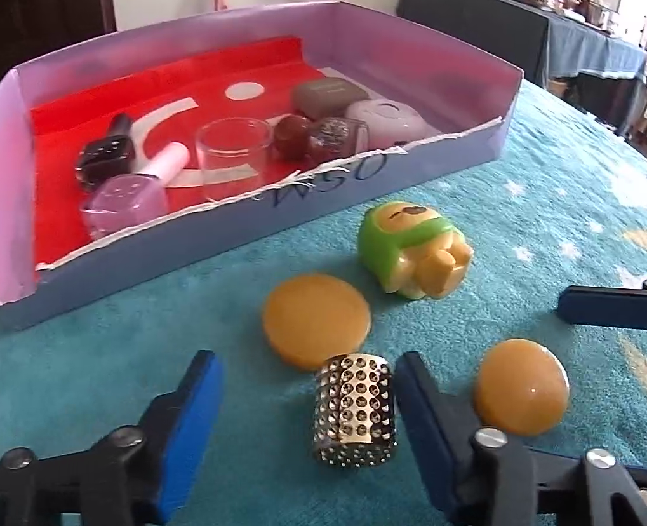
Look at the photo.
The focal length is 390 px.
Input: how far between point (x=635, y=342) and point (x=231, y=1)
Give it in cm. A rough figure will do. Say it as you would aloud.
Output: One hundred thirty-four centimetres
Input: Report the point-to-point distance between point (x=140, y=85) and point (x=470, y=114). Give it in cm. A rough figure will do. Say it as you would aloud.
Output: Twenty-six centimetres
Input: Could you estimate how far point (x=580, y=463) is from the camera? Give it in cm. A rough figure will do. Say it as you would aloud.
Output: Seven centimetres
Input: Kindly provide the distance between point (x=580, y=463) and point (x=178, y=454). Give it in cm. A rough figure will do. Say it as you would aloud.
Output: Nine centimetres
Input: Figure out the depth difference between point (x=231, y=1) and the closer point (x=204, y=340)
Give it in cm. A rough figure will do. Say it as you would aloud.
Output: Ninety centimetres
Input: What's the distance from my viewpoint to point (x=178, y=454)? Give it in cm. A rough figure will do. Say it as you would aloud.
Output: Seven centimetres
